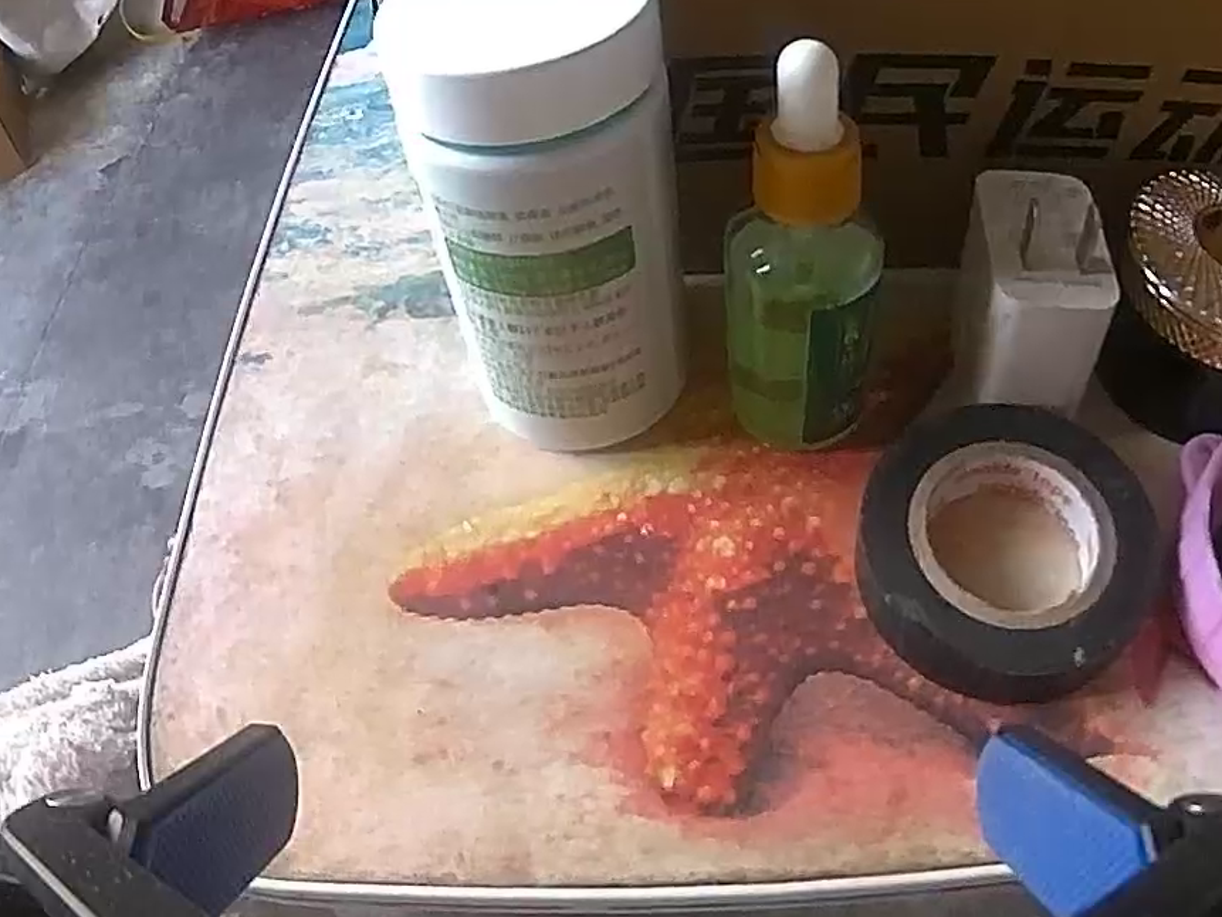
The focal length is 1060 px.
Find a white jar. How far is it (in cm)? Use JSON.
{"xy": [545, 189], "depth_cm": 18.5}
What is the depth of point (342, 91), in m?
0.344
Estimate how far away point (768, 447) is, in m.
0.247
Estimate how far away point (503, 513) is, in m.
0.244
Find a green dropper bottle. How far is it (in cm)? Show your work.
Location: (804, 260)
Edges: (724, 243), (883, 243)
Apparent span = 883 − 724 = 159 px
Physical span ≈ 3.2 cm
Depth = focal length × physical span / apparent span = 1060 × 3.2 / 159 = 21.3 cm
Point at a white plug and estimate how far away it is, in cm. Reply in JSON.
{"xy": [1035, 295], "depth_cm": 20.5}
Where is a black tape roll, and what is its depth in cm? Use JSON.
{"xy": [1006, 551], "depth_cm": 22.1}
